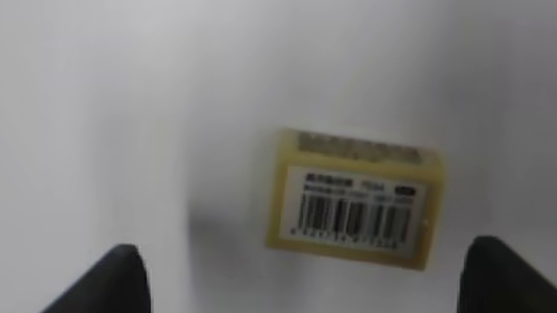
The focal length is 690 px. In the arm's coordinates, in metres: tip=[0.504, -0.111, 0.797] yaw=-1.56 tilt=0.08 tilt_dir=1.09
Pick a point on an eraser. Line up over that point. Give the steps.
Eraser: at (351, 207)
Spot straight below the gripper: (311, 263)
Gap right in the image: about 0.007 m
Gap up in the image: about 0.012 m
Image right, in the arm's axes = (cos(yaw), sin(yaw)) = (cos(-1.56), sin(-1.56)) = (0.011, -1.000)
Image up, in the arm's axes = (-sin(yaw), cos(yaw)) = (1.000, 0.011)
Move = gap right * image right + gap up * image up = 0.007 * (0.011, -1.000) + 0.012 * (1.000, 0.011) = (0.012, -0.007) m
Target = tip + move = (0.504, -0.111) + (0.012, -0.007) = (0.516, -0.118) m
Length of the move = sqrt(0.012^2 + (-0.007)^2) = 0.014 m
Lined up already (within 0.02 m)? 0.014 < 0.02, so yes
